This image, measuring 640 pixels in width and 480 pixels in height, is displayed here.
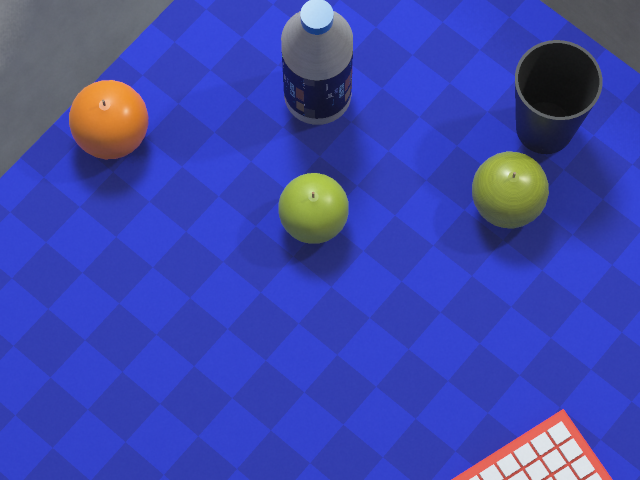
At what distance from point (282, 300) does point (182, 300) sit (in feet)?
0.316

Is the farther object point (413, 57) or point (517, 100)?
point (413, 57)

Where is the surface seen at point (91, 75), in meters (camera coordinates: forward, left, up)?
(2.547, 0.322, 0.231)

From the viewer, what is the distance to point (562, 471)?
166.7 centimetres

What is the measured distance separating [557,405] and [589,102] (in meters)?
0.289

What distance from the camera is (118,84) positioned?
5.747ft

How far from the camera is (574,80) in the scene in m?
1.750

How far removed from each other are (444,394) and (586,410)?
0.134 metres

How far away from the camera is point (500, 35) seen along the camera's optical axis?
1.835m

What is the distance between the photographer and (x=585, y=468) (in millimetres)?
1668

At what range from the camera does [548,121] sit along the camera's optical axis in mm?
1689

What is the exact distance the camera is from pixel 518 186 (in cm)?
170.8

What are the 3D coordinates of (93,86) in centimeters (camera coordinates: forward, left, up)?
(174.9, 21.9, 14.8)

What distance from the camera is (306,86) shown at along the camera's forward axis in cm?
172.0

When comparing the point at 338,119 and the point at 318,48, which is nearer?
the point at 318,48

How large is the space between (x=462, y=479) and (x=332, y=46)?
417 mm

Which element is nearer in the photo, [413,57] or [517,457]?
[517,457]
